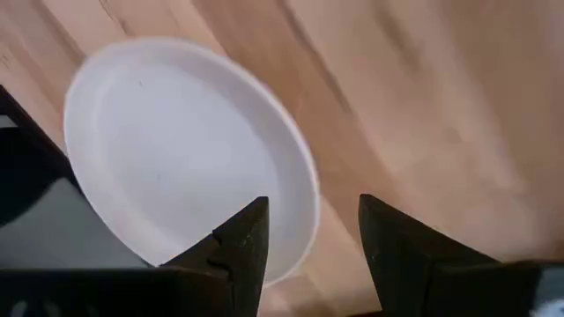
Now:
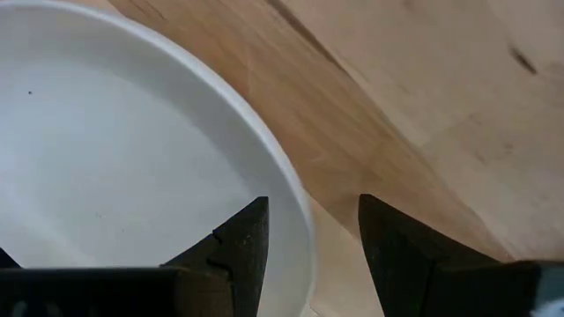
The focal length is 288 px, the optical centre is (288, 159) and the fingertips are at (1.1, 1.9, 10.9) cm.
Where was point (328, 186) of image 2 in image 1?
[337, 189]
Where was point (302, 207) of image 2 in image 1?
[316, 201]
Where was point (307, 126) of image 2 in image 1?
[327, 142]
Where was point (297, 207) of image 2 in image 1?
[312, 201]
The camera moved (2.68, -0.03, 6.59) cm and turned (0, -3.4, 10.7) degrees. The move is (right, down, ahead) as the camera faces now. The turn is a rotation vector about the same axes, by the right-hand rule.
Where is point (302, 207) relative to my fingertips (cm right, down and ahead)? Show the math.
Same point in image 1: (316, 201)
Lens distortion: small
With the camera's turn undone = (316, 201) rotated by (0, 3.4, -10.7) degrees = (341, 194)
Disparity in x = 341 - 302 = 39 px
Pixels from centre = 341 - 288 = 53 px
Depth = (focal length * move right - pixels from centre * move ahead) / disparity = (288 * 2.68 - 53 * 6.59) / 39 = (771.84 - 349.27) / 39 = 422.57 / 39 = 10.8 cm
Right of the camera = (x - centre x) * depth / focal length = (302 - 288) * 10.8 / 288 = 0.5 cm
Down from the camera = (y - centre y) * depth / focal length = (207 - 159) * 10.8 / 288 = 1.8 cm
From the fingertips = (right, down, depth) - fingertips = (0.5, 1.8, 10.8) - (1.1, 1.9, 10.9) = (-0.6, -0.1, -0.1) cm
Between the fingers? yes
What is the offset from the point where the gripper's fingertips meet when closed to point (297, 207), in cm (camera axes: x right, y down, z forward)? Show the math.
Same point in image 1: (312, 201)
Lens distortion: small
With the camera's turn undone = (312, 201) rotated by (0, 3.4, -10.7) degrees = (337, 194)
Disparity in x = 337 - 297 = 40 px
Pixels from centre = 337 - 288 = 49 px
Depth = (focal length * move right - pixels from centre * move ahead) / disparity = (288 * 2.68 - 49 * 6.59) / 40 = (771.84 - 322.91) / 40 = 448.93 / 40 = 11.2 cm
Right of the camera = (x - centre x) * depth / focal length = (297 - 288) * 11.2 / 288 = 0.3 cm
Down from the camera = (y - centre y) * depth / focal length = (207 - 159) * 11.2 / 288 = 1.9 cm
From the fingertips = (right, down, depth) - fingertips = (0.3, 1.9, 11.2) - (1.1, 1.9, 10.9) = (-0.8, 0.0, 0.3) cm
Between the fingers? yes
